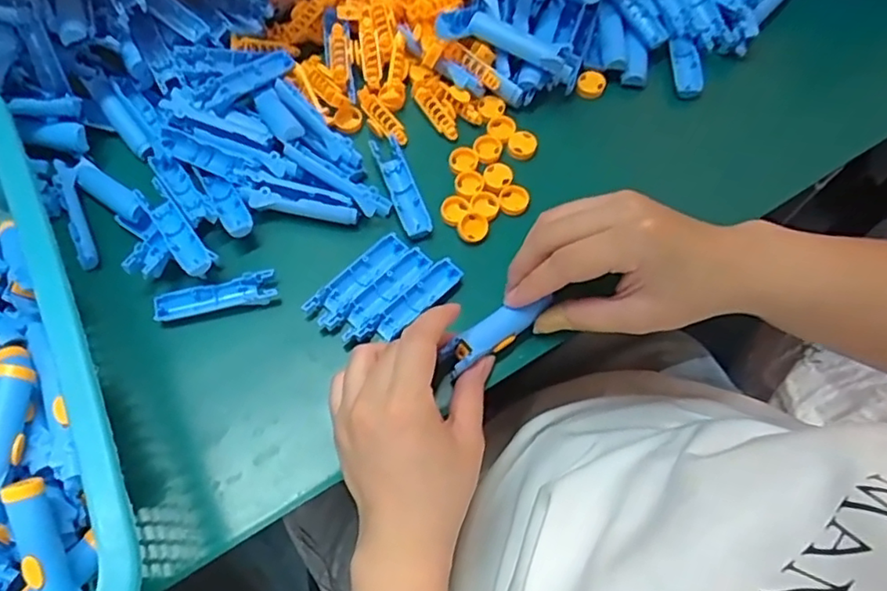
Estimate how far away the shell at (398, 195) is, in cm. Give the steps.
Edge pixels: (380, 138), (422, 239)
Physical size ≈ 7.5 cm
Size in the image = √((422 − 380)² + (239 − 138)²) = 109 px
Focal length ≈ 620 px
Depth = focal length × physical size / size in the image = 620 × 7.5 / 109 = 42.7 cm
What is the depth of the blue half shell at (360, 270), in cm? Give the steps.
Edge pixels: (306, 317), (401, 238)
Physical size ≈ 8.0 cm
Size in the image = √((401 − 306)² + (317 − 238)²) = 124 px
Depth = focal length × physical size / size in the image = 620 × 8.0 / 124 = 40.0 cm
